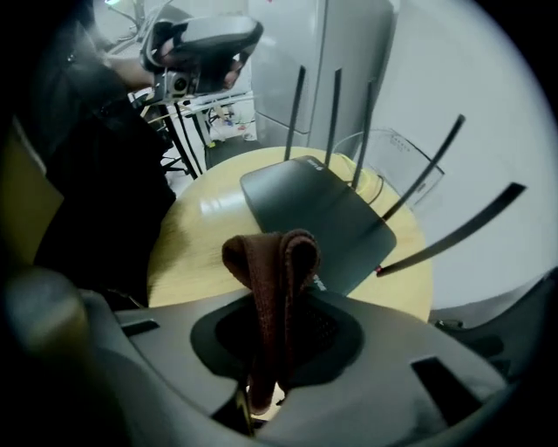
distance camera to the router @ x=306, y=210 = 0.195 meters
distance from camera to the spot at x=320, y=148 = 0.648 meters
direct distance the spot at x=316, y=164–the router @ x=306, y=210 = 0.123 meters
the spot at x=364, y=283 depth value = 0.180 meters
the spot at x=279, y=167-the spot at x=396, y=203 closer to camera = the spot at x=396, y=203
